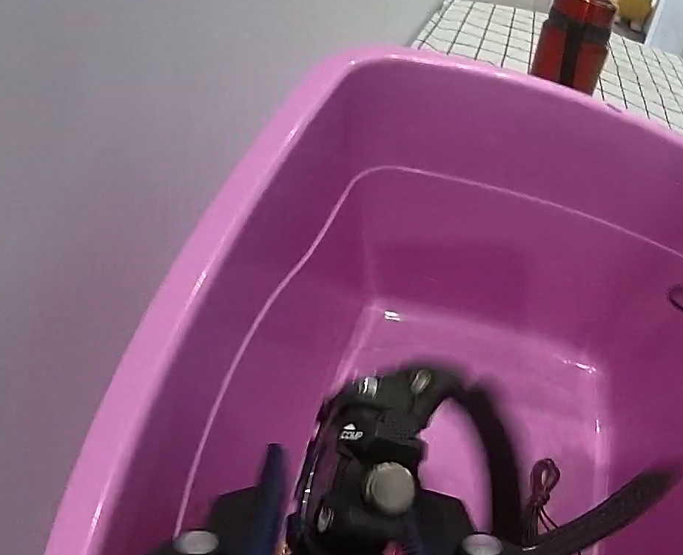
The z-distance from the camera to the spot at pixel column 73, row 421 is 17.7 cm.
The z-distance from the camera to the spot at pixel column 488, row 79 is 18.8 cm.
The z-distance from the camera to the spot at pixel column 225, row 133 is 24.4 cm.
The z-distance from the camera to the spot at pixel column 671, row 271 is 21.6 cm.
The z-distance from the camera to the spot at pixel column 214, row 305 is 12.3 cm.
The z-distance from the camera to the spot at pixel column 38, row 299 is 14.4 cm.
